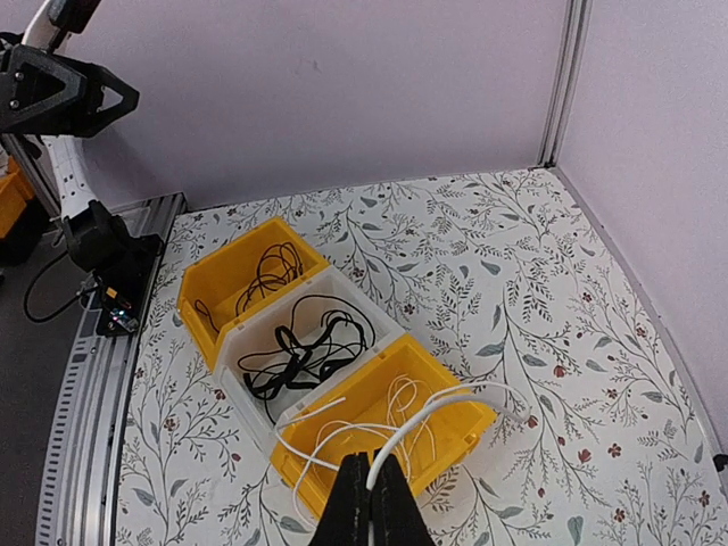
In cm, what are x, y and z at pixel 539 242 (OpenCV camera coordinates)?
(26.2, -4.1, 54.3)

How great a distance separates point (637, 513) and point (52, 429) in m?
0.721

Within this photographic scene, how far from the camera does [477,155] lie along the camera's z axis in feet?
2.319

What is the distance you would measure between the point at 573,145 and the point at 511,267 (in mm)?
311

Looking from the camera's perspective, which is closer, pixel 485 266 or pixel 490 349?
pixel 490 349

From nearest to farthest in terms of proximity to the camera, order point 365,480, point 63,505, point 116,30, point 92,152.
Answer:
point 365,480 → point 63,505 → point 116,30 → point 92,152

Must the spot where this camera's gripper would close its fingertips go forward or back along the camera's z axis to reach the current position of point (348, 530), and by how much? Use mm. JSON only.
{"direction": "back", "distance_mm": 33}

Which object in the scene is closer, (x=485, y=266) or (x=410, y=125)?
(x=485, y=266)

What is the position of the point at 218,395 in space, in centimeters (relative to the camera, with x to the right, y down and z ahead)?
(-17.2, 14.7, 41.8)

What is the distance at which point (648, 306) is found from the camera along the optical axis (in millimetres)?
452

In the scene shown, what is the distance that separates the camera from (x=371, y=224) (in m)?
0.589

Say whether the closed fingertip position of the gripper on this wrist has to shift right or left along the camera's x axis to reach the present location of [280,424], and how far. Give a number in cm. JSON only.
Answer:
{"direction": "left", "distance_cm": 7.8}

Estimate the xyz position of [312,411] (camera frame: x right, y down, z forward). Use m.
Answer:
(-0.047, 0.124, 0.323)

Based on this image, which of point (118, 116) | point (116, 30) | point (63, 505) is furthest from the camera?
point (116, 30)

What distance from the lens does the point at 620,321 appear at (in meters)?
0.442

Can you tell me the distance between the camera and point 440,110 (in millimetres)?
630

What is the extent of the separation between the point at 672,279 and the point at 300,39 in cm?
64.4

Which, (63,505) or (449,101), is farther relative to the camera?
(449,101)

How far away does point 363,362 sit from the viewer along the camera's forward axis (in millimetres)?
352

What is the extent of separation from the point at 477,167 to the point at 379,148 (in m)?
0.203

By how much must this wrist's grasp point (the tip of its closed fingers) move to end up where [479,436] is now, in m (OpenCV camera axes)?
(0.095, 0.088, 0.205)

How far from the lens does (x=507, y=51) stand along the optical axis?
0.550 m

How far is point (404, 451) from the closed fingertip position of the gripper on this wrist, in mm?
298

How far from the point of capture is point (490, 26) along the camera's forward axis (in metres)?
0.517

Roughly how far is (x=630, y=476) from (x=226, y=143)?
766mm

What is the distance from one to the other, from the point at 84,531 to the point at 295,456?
0.961 feet

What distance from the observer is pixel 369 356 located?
355mm
